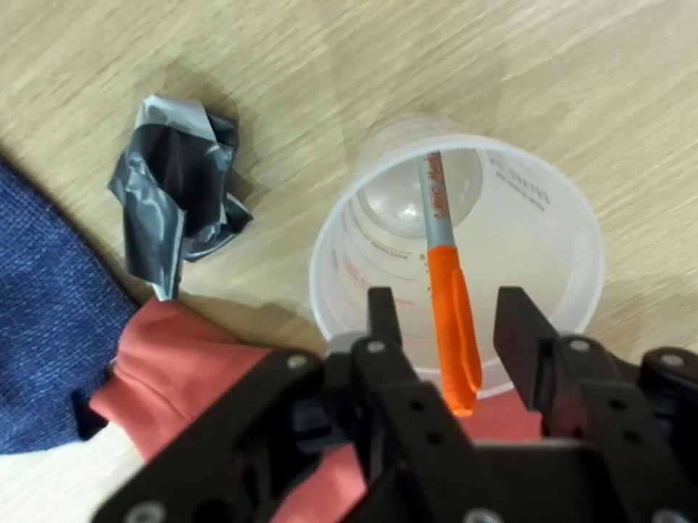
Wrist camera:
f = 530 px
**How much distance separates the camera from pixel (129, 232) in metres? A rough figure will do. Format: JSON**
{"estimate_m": 0.24}

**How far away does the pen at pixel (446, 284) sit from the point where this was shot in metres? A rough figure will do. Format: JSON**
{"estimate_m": 0.20}

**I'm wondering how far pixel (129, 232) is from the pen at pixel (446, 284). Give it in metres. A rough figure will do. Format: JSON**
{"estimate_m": 0.14}

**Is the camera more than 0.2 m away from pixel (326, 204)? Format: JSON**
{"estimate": true}

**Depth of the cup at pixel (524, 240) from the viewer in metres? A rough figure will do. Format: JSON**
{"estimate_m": 0.22}

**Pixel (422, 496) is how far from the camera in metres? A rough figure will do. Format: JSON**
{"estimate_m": 0.07}

